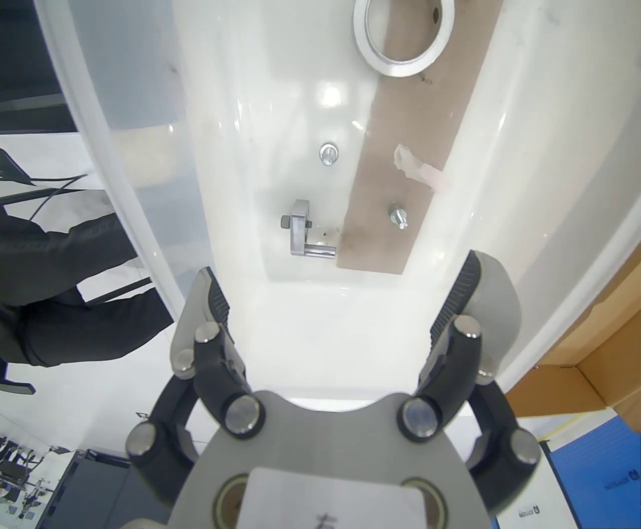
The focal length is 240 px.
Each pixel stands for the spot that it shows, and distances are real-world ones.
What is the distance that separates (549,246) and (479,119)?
0.449 ft

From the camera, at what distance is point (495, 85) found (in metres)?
0.141

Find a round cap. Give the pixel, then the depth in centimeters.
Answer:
[328,152], 16.1 centimeters

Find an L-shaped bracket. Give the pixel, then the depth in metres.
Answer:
(303,236), 0.184 metres

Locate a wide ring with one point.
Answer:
(401, 38)

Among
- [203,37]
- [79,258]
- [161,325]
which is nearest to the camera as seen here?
[203,37]

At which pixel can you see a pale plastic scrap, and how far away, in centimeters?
[417,168], 16.9 centimeters

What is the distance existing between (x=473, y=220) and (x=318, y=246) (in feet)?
0.416

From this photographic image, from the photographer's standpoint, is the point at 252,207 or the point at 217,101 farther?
the point at 252,207

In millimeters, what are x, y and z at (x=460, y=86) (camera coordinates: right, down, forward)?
(76, -98, 141)

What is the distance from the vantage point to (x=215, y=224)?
189 mm

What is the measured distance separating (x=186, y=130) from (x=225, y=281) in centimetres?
13.2

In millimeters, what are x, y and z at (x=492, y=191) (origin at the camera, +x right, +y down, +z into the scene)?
(120, -44, 181)

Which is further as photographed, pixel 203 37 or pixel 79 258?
pixel 79 258

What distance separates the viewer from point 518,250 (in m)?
0.214

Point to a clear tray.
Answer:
(280, 75)

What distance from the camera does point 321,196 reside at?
0.179 metres

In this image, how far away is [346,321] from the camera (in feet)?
0.873

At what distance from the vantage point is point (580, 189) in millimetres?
181

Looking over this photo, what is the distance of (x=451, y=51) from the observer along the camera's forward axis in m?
0.130

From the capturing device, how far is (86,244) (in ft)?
1.813

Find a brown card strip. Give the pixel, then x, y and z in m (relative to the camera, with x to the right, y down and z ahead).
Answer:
(415, 125), at (0.053, -0.080, 0.153)

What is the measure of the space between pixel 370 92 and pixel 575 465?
4.009 meters
